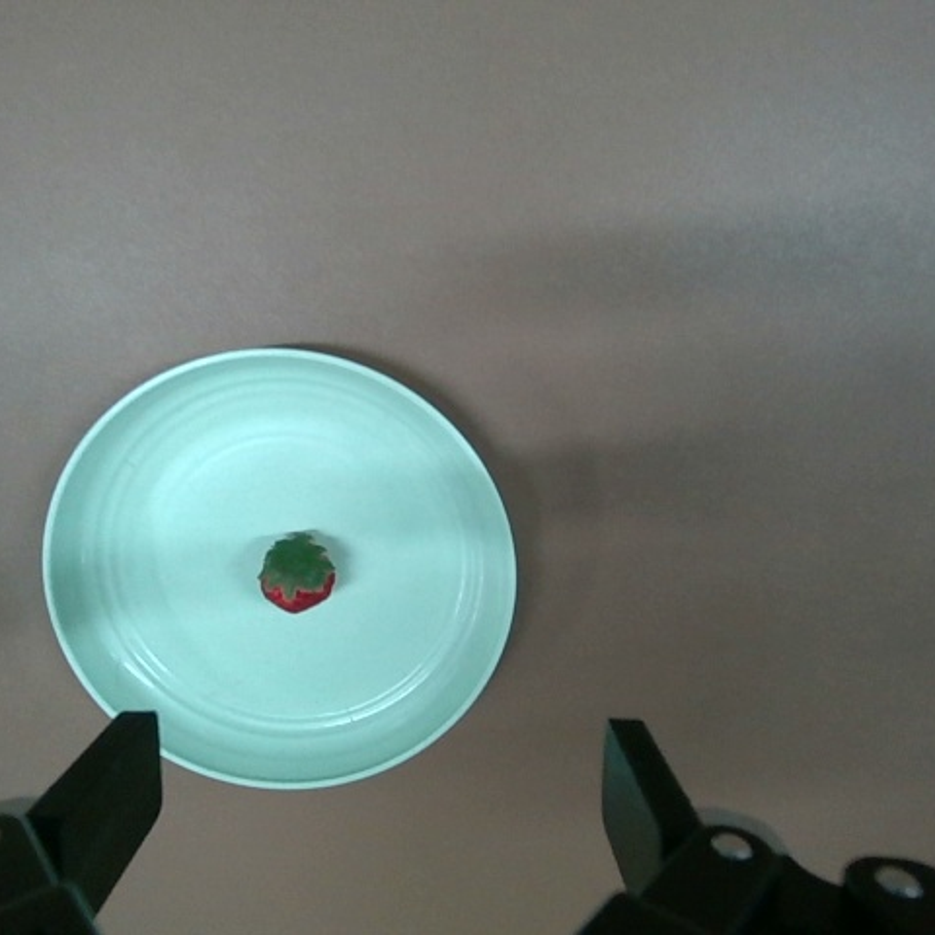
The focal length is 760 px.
Prompt: vertical gripper-frame offset to the small red strawberry at [297, 575] in cm?
Response: up: 0.8 centimetres

Prompt: fingers -> the pale mint-green plate at [240, 448]: lateral, vertical, depth in cm?
Response: left: 7.2 centimetres, up: 5.9 centimetres, forward: 16.7 centimetres

Prompt: Determine the left-right offset of the small red strawberry at [297, 575] from the fingertips. I need it in cm.
Response: left: 4.5 centimetres

